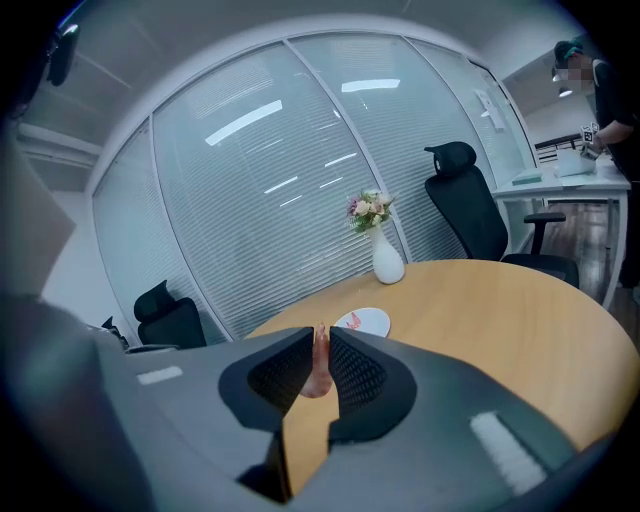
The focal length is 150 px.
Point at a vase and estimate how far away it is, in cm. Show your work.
Location: (387, 262)
Edges: (372, 260), (395, 249)
Size in pixels = sqrt((395 - 372)**2 + (260 - 249)**2) = 25 px
True size ~ 8.3 cm
Distance = focal length * true size / size in pixels = 150 * 8.3 / 25 = 49.8 cm
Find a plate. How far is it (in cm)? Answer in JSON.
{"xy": [372, 320], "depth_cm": 34.6}
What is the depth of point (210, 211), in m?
0.66
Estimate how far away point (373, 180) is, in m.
0.68
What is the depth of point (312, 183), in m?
0.67
